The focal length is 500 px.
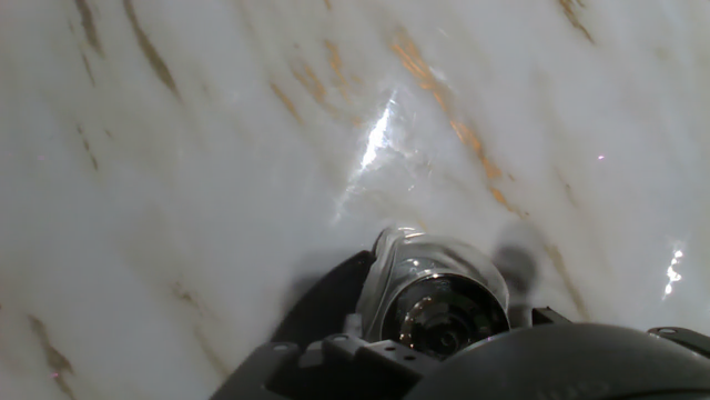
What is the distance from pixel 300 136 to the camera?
290mm

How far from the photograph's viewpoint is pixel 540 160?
291 millimetres

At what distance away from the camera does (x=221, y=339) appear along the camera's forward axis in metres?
0.286

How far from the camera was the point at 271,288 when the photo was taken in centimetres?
28.7

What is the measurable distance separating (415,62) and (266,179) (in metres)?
0.109

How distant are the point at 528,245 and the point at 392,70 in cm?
12.8

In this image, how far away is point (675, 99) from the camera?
11.48 inches

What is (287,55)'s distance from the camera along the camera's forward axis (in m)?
0.291

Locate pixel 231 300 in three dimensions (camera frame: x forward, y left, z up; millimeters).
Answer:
(287, 75, -56)

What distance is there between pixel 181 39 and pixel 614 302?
291 mm

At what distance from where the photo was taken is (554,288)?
0.948 ft

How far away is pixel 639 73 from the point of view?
0.292 m

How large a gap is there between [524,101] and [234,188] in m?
0.175

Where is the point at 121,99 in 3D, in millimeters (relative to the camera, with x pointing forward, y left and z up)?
(289, 138, 59)

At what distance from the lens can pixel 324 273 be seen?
288 millimetres

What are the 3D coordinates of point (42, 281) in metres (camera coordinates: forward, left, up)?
(0.286, 0.181, -0.045)

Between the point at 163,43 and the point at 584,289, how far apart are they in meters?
0.280

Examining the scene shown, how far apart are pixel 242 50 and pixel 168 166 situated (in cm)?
7.9
